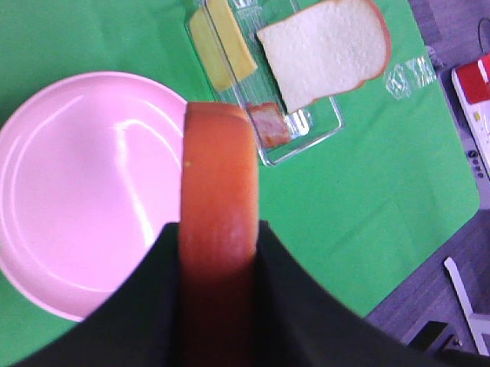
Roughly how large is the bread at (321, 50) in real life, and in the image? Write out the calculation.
Real span ~ 13.1 cm
Opposite edges: (272, 71), (385, 25)
Span in the image = sqrt((385 - 272)**2 + (71 - 25)**2) = 122 px
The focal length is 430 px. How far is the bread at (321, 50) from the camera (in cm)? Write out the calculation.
Depth = focal length * real span / span in the image = 430 * 13.1 / 122 = 46.2 cm
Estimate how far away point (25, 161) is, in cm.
34.3
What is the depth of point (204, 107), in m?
0.110
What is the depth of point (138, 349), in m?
0.064
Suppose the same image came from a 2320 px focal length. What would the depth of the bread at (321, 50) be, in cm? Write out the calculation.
Depth = focal length * real span / span in the image = 2320 * 13.1 / 122 = 249.1 cm
